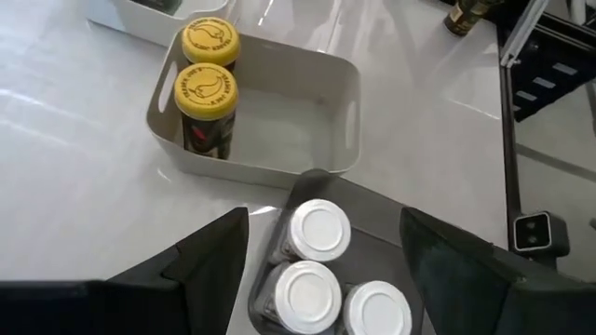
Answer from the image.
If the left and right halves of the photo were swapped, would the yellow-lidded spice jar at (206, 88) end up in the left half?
no

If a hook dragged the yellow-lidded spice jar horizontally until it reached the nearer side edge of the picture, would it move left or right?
left

